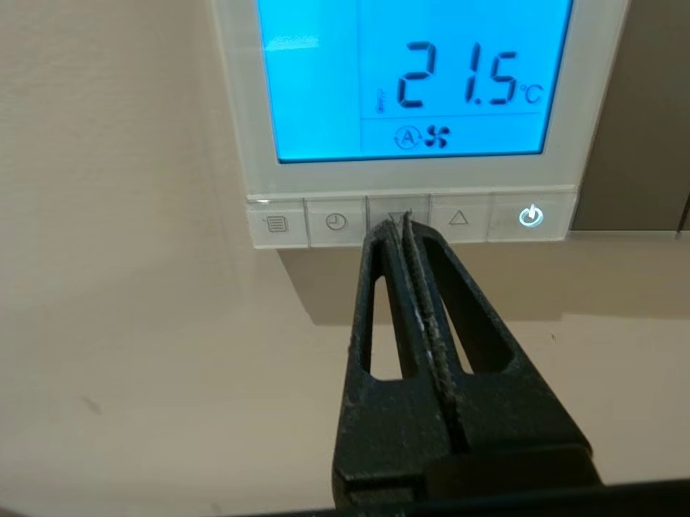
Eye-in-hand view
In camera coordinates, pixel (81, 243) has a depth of 0.146 metres.
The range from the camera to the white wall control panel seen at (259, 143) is 0.111 metres.
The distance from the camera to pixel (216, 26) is 0.096 metres.
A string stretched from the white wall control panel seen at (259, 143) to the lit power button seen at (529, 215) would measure 0.070 metres.
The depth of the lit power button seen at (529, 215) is 0.119 metres.
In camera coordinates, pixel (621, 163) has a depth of 0.112 metres.
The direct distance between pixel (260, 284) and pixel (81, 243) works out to 0.058 metres.
